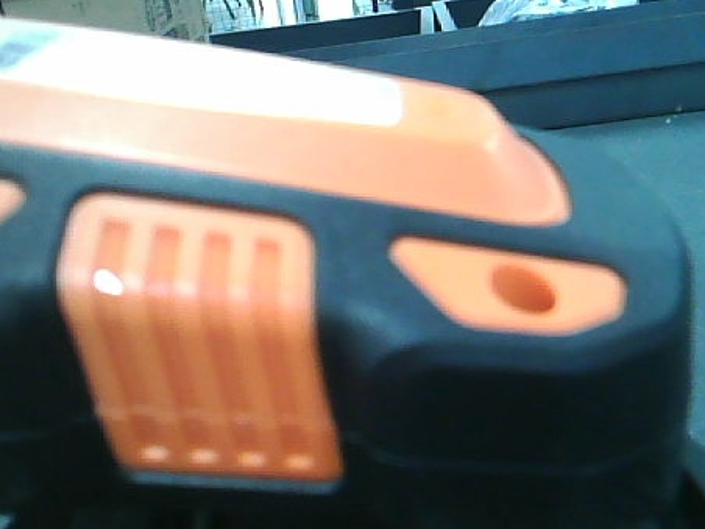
Query: What distance is the point at column 587, row 486 from the camera at?
A: 0.067 m B: 0.008 m C: 0.032 m D: 0.016 m
Result: A: 0.067 m
Query: Depth estimate for the point at column 634, row 89, please.
A: 0.319 m B: 0.616 m
Result: B: 0.616 m
Query: Give the depth of the point at column 354, row 336 relative to the camera.
A: 0.132 m B: 0.029 m C: 0.062 m D: 0.284 m
Result: C: 0.062 m
Query: Give me the range from the camera to the point at column 627, row 184.
A: 0.048 m B: 0.081 m
Result: B: 0.081 m
Query: Camera-to-point at column 634, row 390 range?
A: 0.112 m B: 0.063 m C: 0.358 m D: 0.200 m
Result: B: 0.063 m
